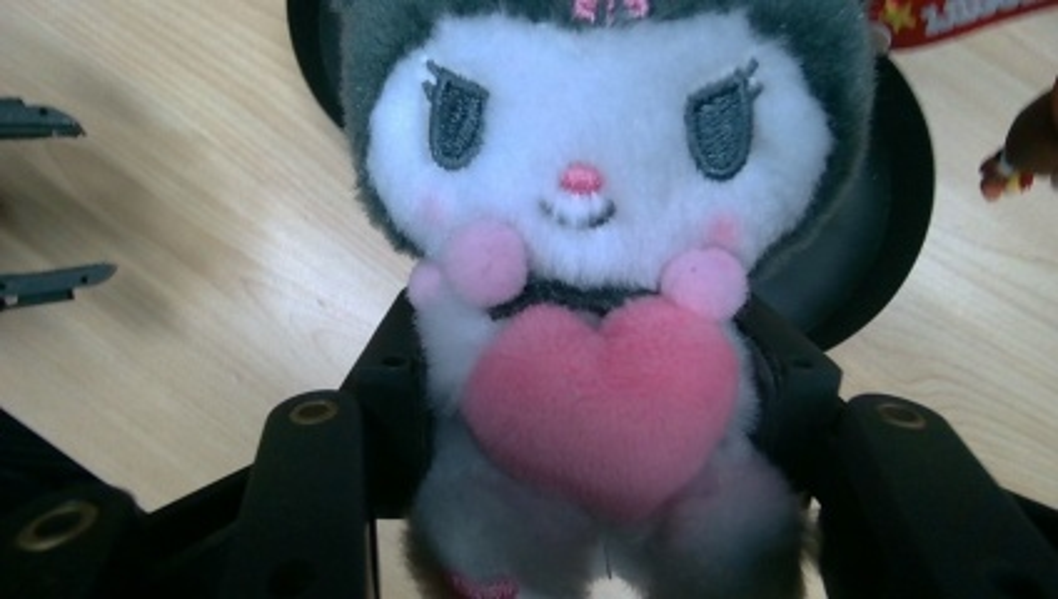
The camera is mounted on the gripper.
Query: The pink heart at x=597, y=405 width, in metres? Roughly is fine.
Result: 0.03 metres wide.
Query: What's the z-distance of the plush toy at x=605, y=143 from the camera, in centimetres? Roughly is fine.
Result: It's about 7 centimetres away.
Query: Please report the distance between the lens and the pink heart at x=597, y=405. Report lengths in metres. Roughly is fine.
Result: Depth: 0.07 metres.
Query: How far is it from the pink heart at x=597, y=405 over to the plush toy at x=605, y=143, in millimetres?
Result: It comes to 34 millimetres.
